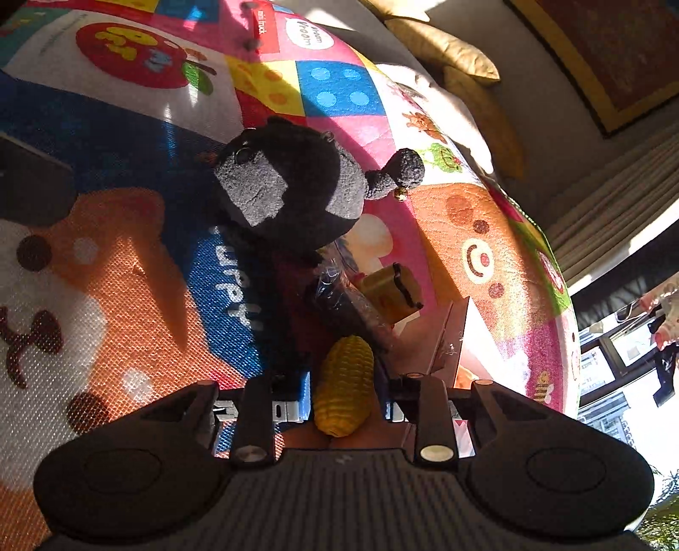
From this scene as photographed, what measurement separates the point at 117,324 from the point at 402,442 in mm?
125

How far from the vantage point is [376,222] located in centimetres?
31.5

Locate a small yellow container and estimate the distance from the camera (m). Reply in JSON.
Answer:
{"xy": [391, 288], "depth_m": 0.224}

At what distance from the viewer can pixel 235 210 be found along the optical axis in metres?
0.155

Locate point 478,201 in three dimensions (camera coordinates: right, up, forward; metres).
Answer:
(0.166, 0.103, 0.353)

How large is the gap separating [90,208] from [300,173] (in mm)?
104

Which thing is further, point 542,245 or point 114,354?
point 542,245

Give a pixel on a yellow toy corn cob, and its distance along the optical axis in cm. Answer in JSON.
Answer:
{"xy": [343, 381], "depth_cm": 15.4}

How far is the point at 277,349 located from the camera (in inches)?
6.36

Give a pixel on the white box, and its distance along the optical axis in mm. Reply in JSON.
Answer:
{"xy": [449, 334], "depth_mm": 205}

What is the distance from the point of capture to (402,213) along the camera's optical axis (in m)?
0.329

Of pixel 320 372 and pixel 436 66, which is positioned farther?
pixel 436 66

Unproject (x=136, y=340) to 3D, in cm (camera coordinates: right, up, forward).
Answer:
(-8.1, -2.1, 10.4)

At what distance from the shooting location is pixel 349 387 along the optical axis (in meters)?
0.152

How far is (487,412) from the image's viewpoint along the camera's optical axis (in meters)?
0.071

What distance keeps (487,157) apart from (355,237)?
2.116 feet

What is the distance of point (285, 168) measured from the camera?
0.146 meters

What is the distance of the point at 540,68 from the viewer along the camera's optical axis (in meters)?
0.803

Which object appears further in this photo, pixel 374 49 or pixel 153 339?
pixel 374 49

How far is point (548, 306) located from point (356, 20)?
3.409ft
